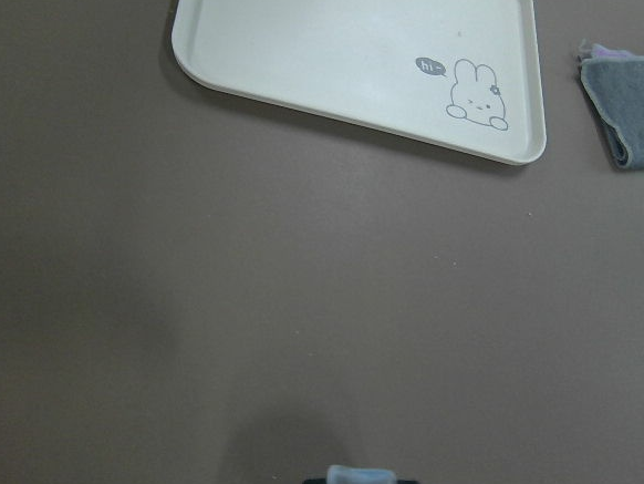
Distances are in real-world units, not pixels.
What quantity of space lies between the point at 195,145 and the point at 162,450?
185mm

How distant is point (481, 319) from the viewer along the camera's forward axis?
1.207 ft

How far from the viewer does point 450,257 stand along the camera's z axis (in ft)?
1.233

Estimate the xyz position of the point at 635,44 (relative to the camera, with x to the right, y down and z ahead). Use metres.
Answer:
(0.331, -0.208, 0.536)

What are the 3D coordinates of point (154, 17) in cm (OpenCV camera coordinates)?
(-11.7, -15.7, 35.7)

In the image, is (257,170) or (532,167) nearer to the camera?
(257,170)

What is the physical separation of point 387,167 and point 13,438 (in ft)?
0.927

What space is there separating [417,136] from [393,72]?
0.206 feet

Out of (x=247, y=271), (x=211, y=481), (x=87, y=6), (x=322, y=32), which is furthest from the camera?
(x=322, y=32)

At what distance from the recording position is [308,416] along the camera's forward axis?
307 mm

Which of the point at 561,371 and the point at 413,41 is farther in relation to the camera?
the point at 413,41

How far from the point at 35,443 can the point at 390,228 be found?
246 millimetres

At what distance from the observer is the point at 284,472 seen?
0.293 metres

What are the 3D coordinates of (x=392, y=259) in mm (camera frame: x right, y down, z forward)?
(49, 12, 359)

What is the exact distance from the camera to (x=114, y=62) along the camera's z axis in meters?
0.337

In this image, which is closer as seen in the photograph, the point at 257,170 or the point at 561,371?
the point at 257,170

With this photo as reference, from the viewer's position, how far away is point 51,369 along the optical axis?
0.892 ft

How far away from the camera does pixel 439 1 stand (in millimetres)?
456

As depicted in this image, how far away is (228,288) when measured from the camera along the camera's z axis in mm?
316

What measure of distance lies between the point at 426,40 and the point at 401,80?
0.054 metres

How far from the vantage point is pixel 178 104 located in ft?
1.125

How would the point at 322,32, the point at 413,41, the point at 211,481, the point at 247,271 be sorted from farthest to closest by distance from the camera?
the point at 413,41, the point at 322,32, the point at 247,271, the point at 211,481

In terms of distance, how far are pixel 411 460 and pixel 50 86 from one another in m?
0.321
